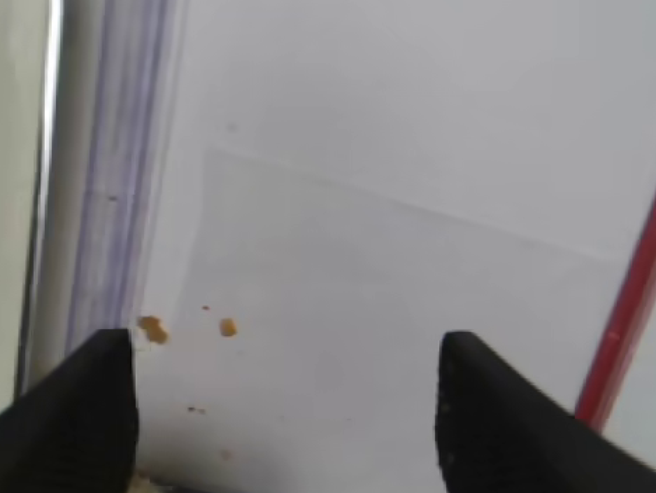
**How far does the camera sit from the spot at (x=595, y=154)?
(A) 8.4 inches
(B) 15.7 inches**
(A) 8.4 inches

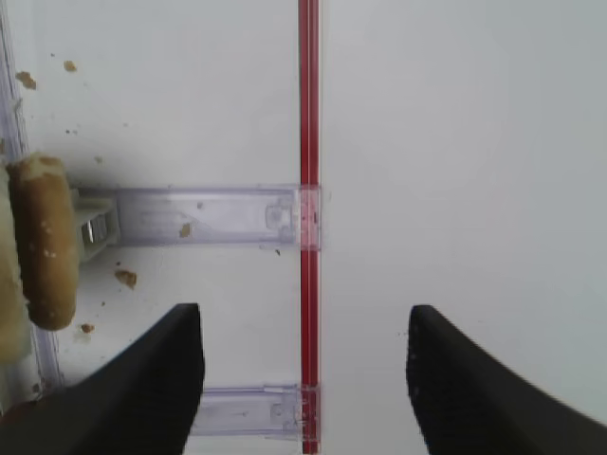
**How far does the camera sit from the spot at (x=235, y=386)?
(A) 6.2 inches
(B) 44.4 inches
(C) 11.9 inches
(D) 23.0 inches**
(C) 11.9 inches

